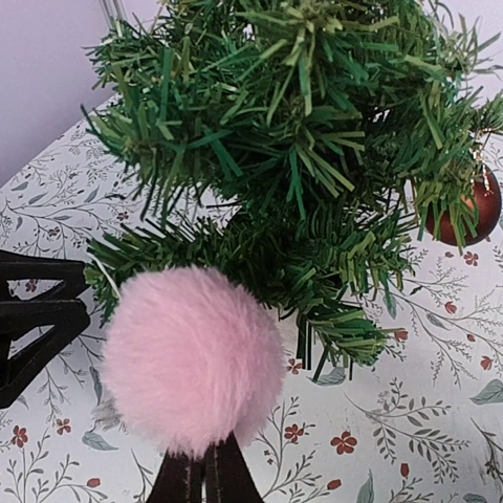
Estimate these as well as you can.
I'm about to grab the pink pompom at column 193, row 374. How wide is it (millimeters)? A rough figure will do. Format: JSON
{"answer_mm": 46}
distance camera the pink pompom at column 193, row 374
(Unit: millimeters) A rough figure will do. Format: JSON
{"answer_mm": 73}
